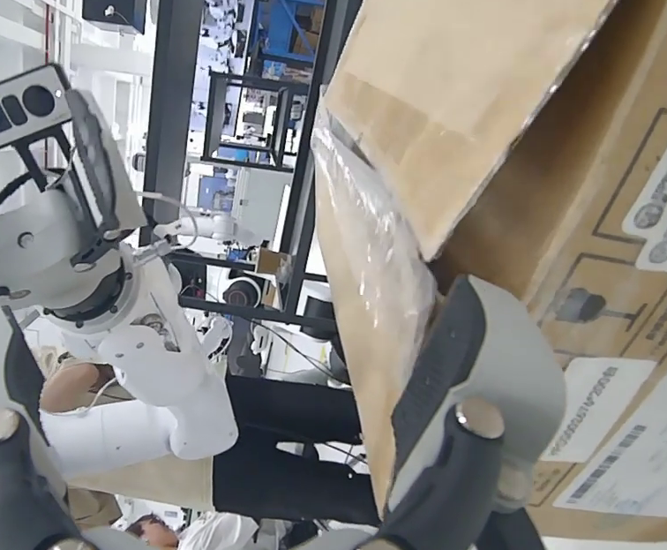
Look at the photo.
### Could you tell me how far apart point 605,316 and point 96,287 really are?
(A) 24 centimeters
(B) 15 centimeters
A

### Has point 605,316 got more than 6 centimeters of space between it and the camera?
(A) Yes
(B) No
A

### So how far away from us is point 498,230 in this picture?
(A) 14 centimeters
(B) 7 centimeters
A

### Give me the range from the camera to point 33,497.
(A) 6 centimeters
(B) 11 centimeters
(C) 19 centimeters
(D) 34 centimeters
A

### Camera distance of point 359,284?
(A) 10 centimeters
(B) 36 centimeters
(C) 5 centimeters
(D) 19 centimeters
D

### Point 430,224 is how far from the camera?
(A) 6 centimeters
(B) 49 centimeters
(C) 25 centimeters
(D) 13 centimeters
D

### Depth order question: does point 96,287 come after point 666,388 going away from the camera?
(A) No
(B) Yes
B

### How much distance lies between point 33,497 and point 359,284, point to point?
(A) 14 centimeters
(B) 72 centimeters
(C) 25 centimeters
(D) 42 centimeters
A

